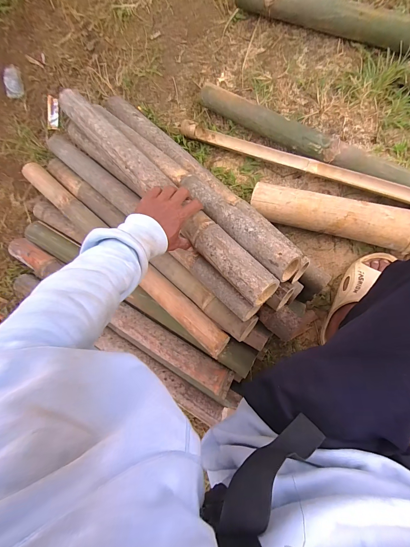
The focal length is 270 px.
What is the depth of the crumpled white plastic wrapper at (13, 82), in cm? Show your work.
Edges: (9, 65), (17, 99)
True size ≈ 10.2 cm
Apparent size = sqrt((17 - 9)^2 + (99 - 65)^2) = 35 px
Distance = focal length * true size / apparent size = 270 * 10.2 / 35 = 78.7 cm
